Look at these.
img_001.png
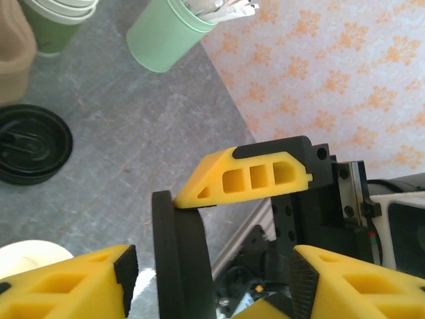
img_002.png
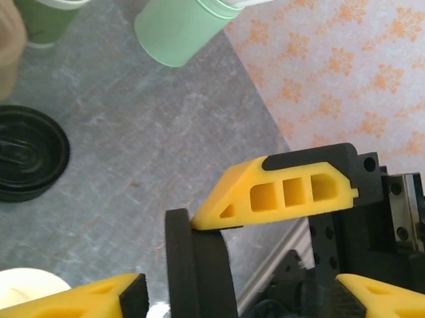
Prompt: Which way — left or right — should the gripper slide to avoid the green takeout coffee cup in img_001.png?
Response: right

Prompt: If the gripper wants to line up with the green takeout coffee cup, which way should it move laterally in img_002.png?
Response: left

